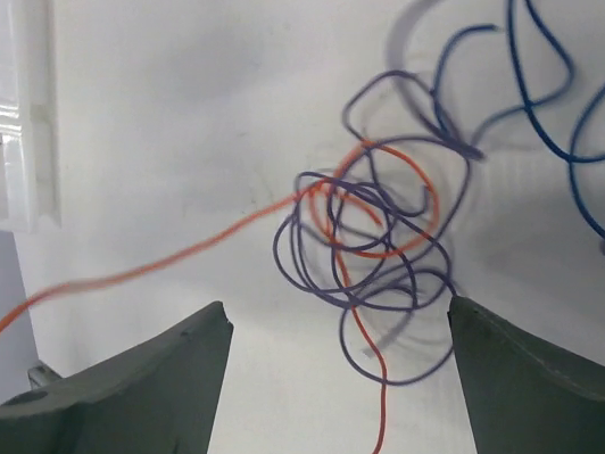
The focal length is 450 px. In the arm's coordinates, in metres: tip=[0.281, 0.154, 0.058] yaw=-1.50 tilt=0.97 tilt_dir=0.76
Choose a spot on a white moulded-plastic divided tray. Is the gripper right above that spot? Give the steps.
White moulded-plastic divided tray: pixel (15, 22)
Spot straight below the gripper: (414, 284)
Offset right in the image ≈ -0.377 m
Offset up in the image ≈ 0.171 m
Image right, in the arm's axes = (cos(yaw), sin(yaw)) = (cos(-1.50), sin(-1.50)) = (0.071, -0.997)
Image up, in the arm's axes = (-sin(yaw), cos(yaw)) = (0.997, 0.071)
Move = offset right * image right + offset up * image up = -0.377 * (0.071, -0.997) + 0.171 * (0.997, 0.071) = (0.144, 0.388) m
Target = tip + move = (0.281, 0.154) + (0.144, 0.388) = (0.425, 0.542) m
Length of the move = sqrt(0.144^2 + 0.388^2) = 0.414 m
Lined up (within 0.02 m)? 0.414 >= 0.02, so no
